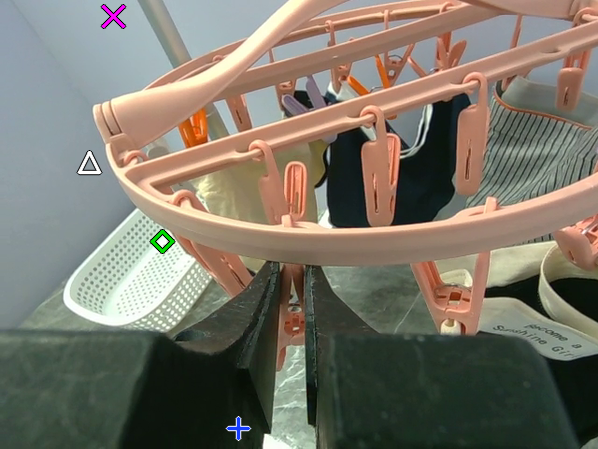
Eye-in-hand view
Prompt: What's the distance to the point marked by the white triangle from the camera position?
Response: around 86.0cm

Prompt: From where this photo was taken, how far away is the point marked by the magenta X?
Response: around 63.7cm

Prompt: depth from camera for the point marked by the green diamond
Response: around 79.0cm

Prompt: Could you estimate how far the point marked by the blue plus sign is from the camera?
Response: around 7.1cm

